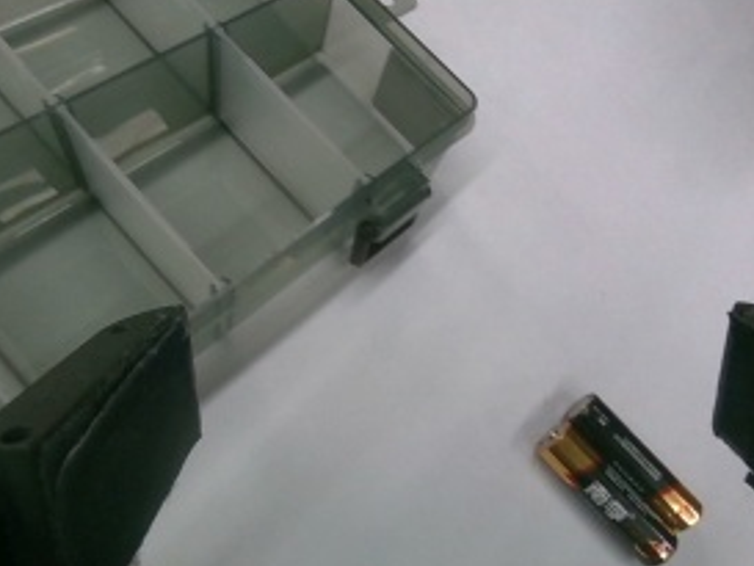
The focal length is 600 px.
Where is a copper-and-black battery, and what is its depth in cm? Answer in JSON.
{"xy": [567, 451], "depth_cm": 18.4}
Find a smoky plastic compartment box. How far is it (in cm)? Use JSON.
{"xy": [120, 133], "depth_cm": 17.3}
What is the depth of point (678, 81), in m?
0.278
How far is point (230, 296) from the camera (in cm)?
14.6
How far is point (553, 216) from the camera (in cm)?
23.0
